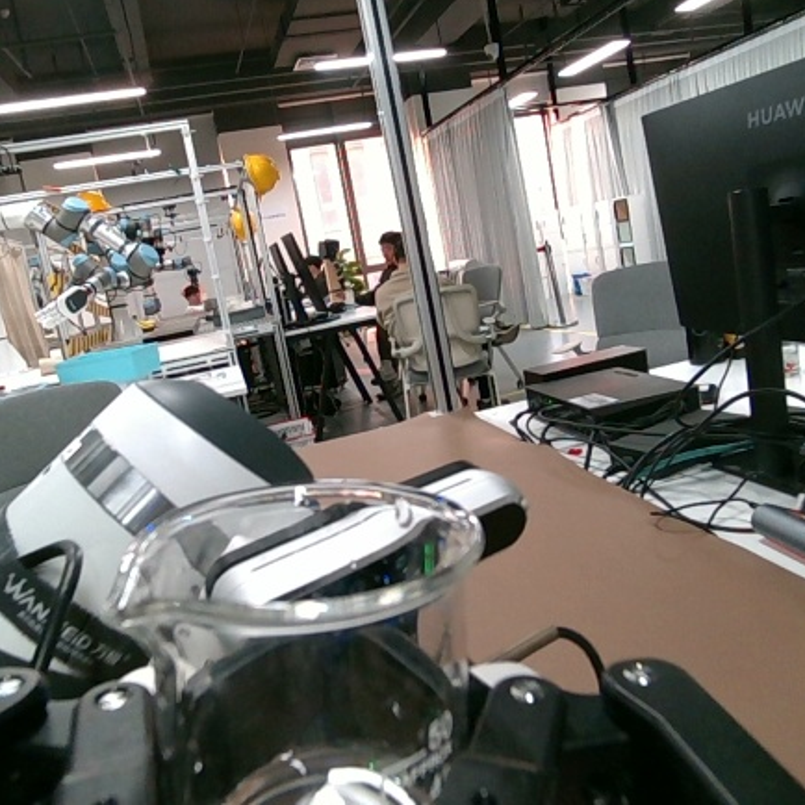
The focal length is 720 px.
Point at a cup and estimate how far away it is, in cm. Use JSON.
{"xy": [295, 611], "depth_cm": 9.8}
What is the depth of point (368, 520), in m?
0.144
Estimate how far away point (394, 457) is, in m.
1.154
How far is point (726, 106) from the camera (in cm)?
86.4
